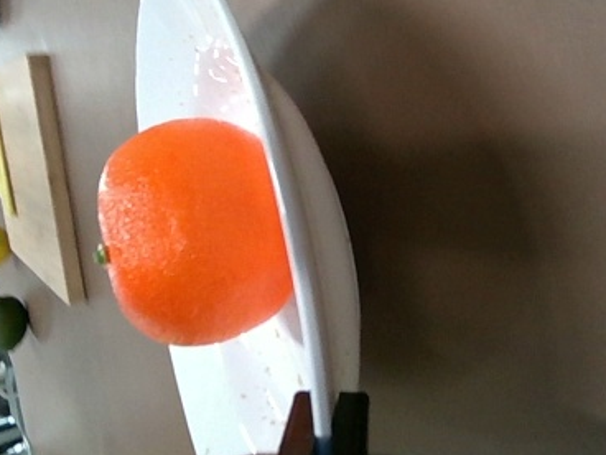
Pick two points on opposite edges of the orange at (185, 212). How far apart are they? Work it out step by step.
True span ≈ 6.6 cm
Edges: (167, 122), (211, 342)
Span in the image = sqrt((211 - 167)^2 + (342 - 122)^2) = 224 px
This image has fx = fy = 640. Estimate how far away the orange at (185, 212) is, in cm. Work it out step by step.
Depth = focal length * true span / span in the image = 640 * 6.6 / 224 = 18.9 cm
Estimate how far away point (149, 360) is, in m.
0.485
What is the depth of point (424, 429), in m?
0.222
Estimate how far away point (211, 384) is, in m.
0.280
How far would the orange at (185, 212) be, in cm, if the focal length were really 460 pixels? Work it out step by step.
Depth = focal length * true span / span in the image = 460 * 6.6 / 224 = 13.6 cm
